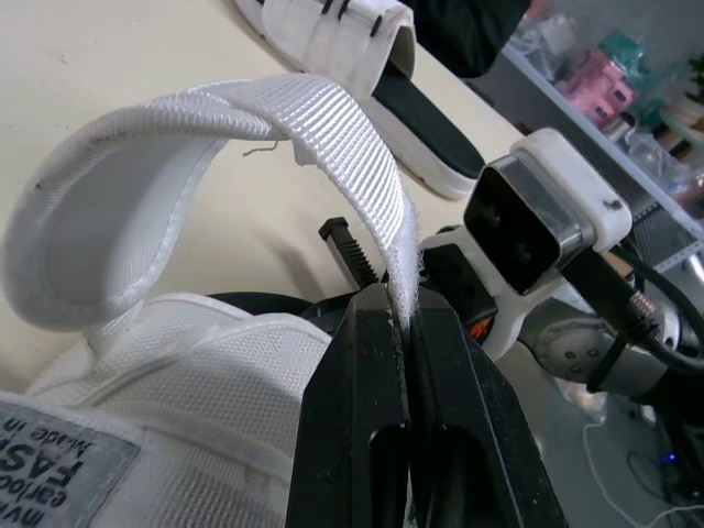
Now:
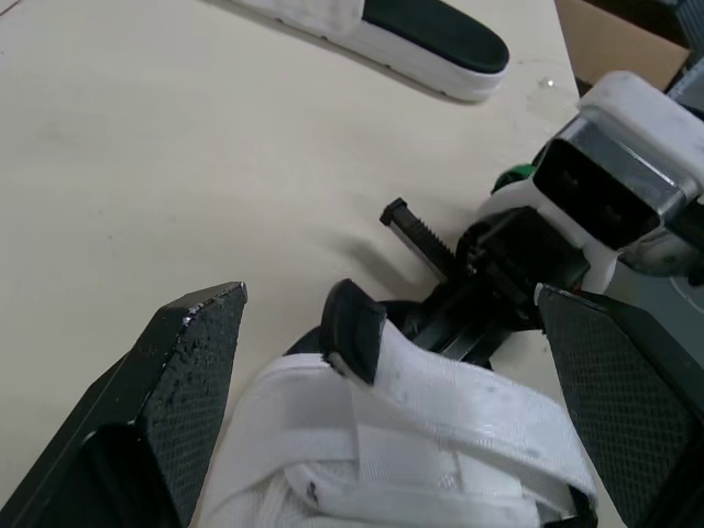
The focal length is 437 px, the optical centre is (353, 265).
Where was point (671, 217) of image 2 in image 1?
[565, 261]
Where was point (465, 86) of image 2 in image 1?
[442, 180]
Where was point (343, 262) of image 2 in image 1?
[273, 259]
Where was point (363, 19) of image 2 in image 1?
[373, 95]
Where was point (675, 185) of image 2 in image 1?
[577, 226]
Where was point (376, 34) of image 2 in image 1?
[380, 111]
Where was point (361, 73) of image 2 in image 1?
hidden
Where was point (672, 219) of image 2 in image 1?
[567, 266]
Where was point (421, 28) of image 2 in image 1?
[419, 122]
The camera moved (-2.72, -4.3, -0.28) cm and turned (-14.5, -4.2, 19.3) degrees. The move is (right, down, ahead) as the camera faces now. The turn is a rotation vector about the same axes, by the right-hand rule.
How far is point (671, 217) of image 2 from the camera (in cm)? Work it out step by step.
Same point in image 1: (565, 261)
Lens distortion: small
With the camera's turn undone = (565, 261) rotated by (14.5, 4.2, -19.3) degrees = (585, 63)
Parallax in y = 63 - 217 = -154 px
Pixels from centre = 63 - 265 = -202 px
Depth = (focal length * move down - pixels from centre * move ahead) / parallax = (437 * (-4.3) - (-202) * (-0.28)) / (-154) = (-1879.1 - 56.56) / (-154) = -1935.66 / (-154) = 12.6 cm
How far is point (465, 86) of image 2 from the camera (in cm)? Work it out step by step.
Same point in image 1: (442, 180)
Lens distortion: small
With the camera's turn undone = (442, 180) rotated by (14.5, 4.2, -19.3) degrees = (429, 22)
Parallax in y = 22 - 86 = -64 px
Pixels from centre = 22 - 265 = -243 px
Depth = (focal length * move down - pixels from centre * move ahead) / parallax = (437 * (-4.3) - (-243) * (-0.28)) / (-64) = (-1879.1 - 68.04) / (-64) = -1947.14 / (-64) = 30.4 cm
